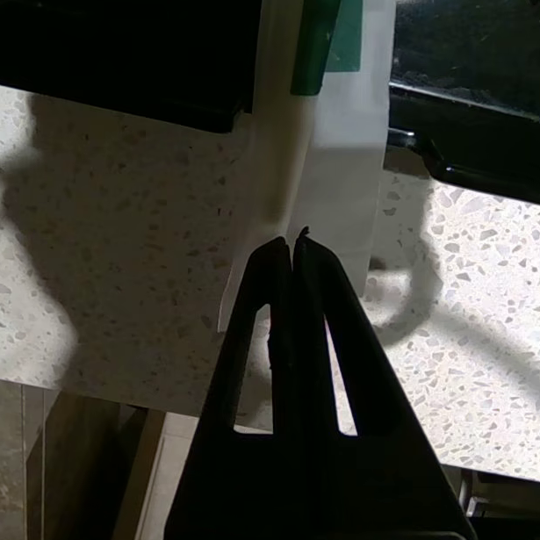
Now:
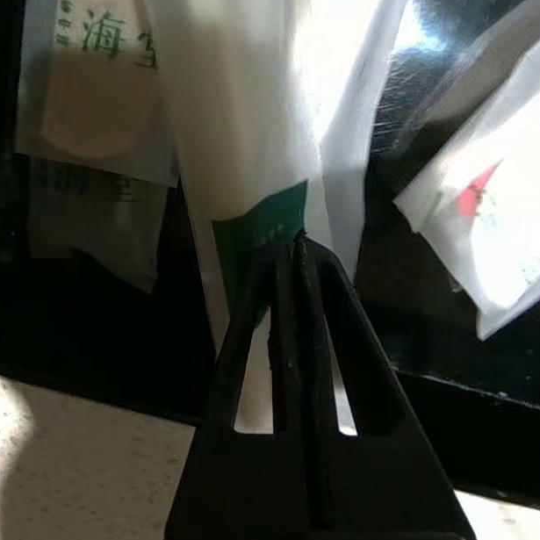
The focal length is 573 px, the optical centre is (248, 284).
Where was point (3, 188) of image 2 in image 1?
out of view
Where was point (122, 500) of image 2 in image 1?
[145, 303]
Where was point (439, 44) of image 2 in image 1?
out of view
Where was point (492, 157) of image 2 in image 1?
out of view
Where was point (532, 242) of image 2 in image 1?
out of view
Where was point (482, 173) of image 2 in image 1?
out of view
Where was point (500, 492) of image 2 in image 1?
out of view
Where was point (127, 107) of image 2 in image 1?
out of view
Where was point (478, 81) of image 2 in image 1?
out of view
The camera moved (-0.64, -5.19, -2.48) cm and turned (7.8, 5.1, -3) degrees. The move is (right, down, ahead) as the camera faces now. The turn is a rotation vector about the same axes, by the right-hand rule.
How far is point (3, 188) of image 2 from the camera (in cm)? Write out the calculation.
Same point in image 1: out of view, so can't triangulate
Depth by eye ≈ 15.7 cm
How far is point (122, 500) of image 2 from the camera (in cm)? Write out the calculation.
Same point in image 1: (145, 303)
Lens distortion: small
Corrected for the turn = (145, 303) rotated by (-7.8, -5.1, 3) degrees = (87, 376)
Shift in y = 376 − 500 = -124 px
Pixels from centre = 376 − 284 = 92 px
Depth = (focal length × move down − pixels from centre × move ahead) ÷ shift = (573 × (-5.19) − 92 × (-2.48)) ÷ (-124) = (-2973.87 − (-228.16)) ÷ (-124) = -2745.71 ÷ (-124) = 22.1 cm
